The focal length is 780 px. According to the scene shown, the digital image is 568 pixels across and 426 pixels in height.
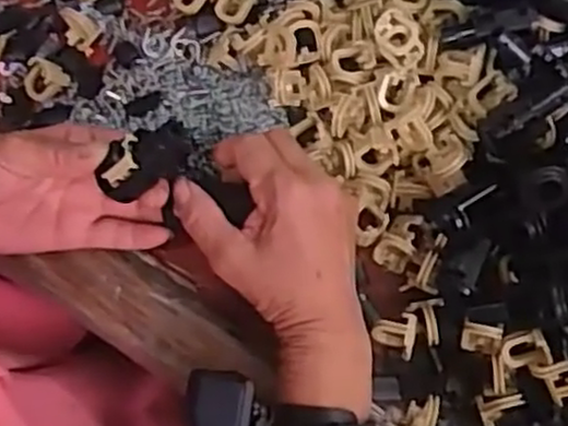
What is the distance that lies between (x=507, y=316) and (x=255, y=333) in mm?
138

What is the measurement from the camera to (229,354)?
0.430 m

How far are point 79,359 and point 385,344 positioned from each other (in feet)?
0.655

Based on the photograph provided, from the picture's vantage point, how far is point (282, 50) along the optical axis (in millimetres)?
472

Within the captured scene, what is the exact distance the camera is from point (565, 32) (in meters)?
0.437

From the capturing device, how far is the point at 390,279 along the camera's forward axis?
1.507 feet

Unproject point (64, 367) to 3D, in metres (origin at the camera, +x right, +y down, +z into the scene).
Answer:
(-0.135, 0.095, 0.485)

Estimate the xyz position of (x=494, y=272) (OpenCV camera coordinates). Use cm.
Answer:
(11.8, 3.3, 43.4)

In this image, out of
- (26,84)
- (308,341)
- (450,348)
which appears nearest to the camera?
(308,341)

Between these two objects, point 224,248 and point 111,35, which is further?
point 111,35

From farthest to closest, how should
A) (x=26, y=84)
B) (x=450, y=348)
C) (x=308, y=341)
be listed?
1. (x=26, y=84)
2. (x=450, y=348)
3. (x=308, y=341)

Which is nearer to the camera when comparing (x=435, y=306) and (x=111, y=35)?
(x=435, y=306)

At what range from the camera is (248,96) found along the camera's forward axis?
0.471m

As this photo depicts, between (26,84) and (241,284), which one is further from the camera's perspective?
(26,84)

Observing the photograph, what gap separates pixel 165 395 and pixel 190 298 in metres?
0.162

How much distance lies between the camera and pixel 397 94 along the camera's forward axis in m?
0.455

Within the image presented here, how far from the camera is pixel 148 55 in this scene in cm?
49.3

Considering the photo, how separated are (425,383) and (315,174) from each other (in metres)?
0.137

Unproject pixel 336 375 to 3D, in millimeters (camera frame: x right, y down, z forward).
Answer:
(26, 79, 378)

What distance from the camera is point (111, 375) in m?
0.522

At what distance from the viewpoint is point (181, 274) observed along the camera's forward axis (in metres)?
0.457

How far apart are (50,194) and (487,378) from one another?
26.1cm

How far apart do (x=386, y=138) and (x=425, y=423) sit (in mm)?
160
